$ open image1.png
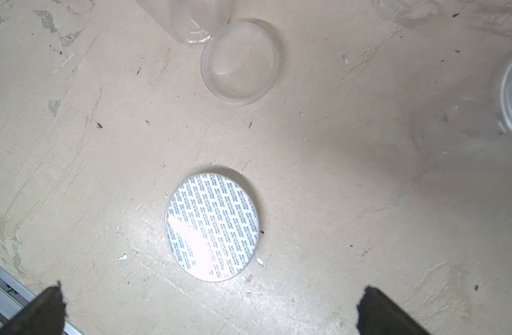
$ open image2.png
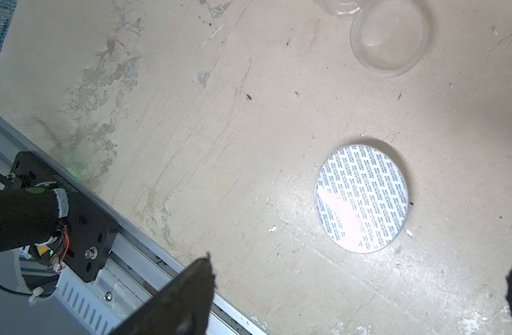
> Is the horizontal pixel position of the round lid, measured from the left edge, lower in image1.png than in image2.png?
yes
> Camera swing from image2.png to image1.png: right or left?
right
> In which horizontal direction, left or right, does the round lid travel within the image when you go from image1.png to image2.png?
right
